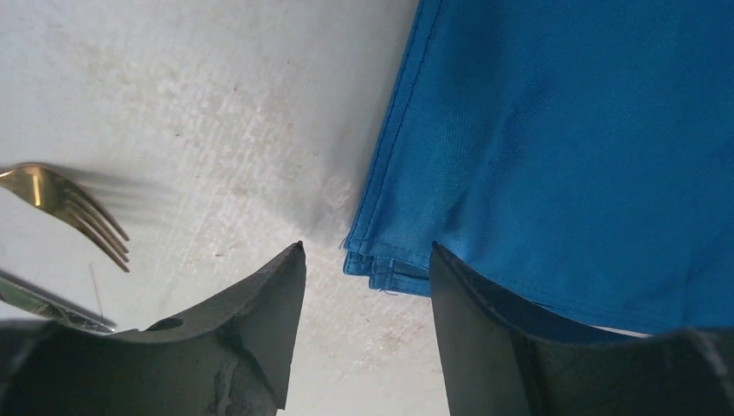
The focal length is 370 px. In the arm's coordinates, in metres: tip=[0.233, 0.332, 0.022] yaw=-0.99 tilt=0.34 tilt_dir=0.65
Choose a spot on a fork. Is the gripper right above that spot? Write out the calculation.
Fork: pixel (39, 185)
Spot straight below the gripper: (366, 244)
Error right in the image ≈ -0.126 m
Error up in the image ≈ 0.024 m
Image right, in the arm's axes = (cos(yaw), sin(yaw)) = (cos(-0.99), sin(-0.99)) = (0.549, -0.836)
Image up, in the arm's axes = (-sin(yaw), cos(yaw)) = (0.836, 0.549)
Move = error right · image right + error up · image up = -0.126 · (0.549, -0.836) + 0.024 · (0.836, 0.549) = (-0.049, 0.119) m
Goal = tip + move = (0.233, 0.332) + (-0.049, 0.119) = (0.184, 0.451) m
Distance to move = √((-0.049)² + 0.119²) = 0.129 m
Lined up (within 0.02 m)? 0.129 ≥ 0.02, so no
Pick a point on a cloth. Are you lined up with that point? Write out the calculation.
Cloth: pixel (554, 159)
Spot straight below the gripper: (366, 244)
Error right in the image ≈ 0.069 m
Error up in the image ≈ 0.037 m
Image right, in the arm's axes = (cos(yaw), sin(yaw)) = (cos(-0.99), sin(-0.99)) = (0.549, -0.836)
Image up, in the arm's axes = (-sin(yaw), cos(yaw)) = (0.836, 0.549)
Move = error right · image right + error up · image up = 0.069 · (0.549, -0.836) + 0.037 · (0.836, 0.549) = (0.069, -0.037) m
Goal = tip + move = (0.233, 0.332) + (0.069, -0.037) = (0.302, 0.295) m
Distance to move = √(0.069² + (-0.037)²) = 0.078 m
Lined up (within 0.02 m)? 0.078 ≥ 0.02, so no
